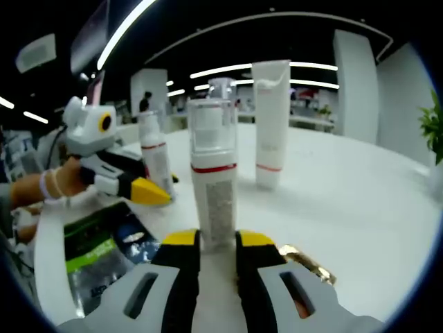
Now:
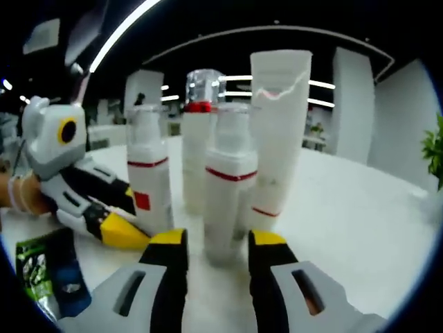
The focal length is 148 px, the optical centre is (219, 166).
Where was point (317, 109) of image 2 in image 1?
[323, 91]
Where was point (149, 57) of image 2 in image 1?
[150, 56]
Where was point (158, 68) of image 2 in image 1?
[160, 65]
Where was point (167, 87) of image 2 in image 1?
[172, 82]
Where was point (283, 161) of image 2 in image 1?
[276, 134]
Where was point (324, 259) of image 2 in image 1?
[317, 203]
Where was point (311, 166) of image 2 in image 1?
[314, 144]
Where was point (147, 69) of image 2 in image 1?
[150, 67]
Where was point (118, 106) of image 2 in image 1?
[125, 106]
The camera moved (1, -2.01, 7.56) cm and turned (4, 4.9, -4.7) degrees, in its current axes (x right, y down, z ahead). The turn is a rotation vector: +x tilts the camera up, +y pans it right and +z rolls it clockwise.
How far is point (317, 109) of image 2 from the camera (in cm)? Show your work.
In image 1: (323, 91)
Lens distortion: too large to triangulate
Depth by eye ≈ 411.6 cm
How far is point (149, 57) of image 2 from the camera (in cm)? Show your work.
In image 1: (150, 56)
Lens distortion: too large to triangulate
Depth by eye ≈ 299.1 cm
